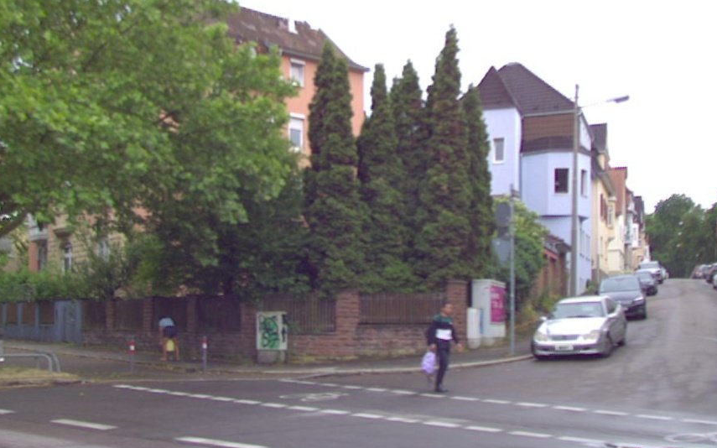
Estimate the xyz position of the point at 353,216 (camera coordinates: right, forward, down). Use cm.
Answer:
(-14, 2200, -17)

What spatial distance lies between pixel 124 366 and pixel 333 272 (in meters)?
6.87

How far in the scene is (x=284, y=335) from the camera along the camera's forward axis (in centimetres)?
2169

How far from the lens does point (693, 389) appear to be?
582 inches

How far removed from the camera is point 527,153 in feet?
164

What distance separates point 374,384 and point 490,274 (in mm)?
9101

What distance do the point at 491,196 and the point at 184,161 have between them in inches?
405

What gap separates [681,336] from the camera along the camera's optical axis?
2373 cm

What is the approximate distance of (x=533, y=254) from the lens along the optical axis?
28648 millimetres

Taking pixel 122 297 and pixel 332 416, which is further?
pixel 122 297

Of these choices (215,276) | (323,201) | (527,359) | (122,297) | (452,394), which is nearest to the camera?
(452,394)

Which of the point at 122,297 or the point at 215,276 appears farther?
the point at 122,297

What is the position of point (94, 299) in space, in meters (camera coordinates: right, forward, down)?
(-10.34, 32.15, 2.84)

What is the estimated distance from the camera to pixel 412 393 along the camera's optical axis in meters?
15.5

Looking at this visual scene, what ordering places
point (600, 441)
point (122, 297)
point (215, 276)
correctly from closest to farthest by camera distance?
point (600, 441)
point (215, 276)
point (122, 297)

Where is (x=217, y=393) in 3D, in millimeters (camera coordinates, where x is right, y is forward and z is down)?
(-2723, 15788, 3152)

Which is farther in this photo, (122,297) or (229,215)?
(122,297)

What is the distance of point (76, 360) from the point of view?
25.9 meters

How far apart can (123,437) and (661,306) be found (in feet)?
106

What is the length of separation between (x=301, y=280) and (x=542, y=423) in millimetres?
11711

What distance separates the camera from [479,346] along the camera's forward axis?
22620mm

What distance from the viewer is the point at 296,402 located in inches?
554

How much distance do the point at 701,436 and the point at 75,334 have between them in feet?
91.3
